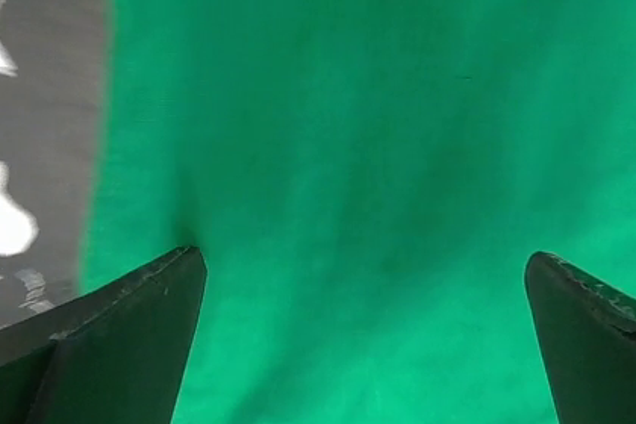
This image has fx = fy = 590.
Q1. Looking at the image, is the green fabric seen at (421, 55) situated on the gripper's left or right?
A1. right

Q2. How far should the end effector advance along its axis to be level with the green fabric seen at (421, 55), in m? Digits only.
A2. 0.027

